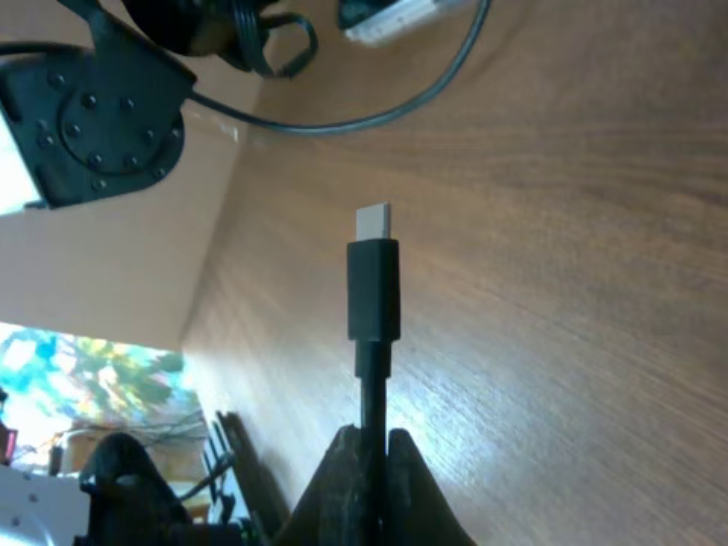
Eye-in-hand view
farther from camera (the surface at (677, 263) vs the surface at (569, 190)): The surface at (569, 190).
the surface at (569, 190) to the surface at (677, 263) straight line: 7.1 centimetres.
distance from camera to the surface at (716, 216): 18.8 centimetres.
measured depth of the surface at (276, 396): 49.5 centimetres.
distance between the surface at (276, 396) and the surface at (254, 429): 5.8 centimetres.
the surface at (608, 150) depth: 23.7 centimetres.
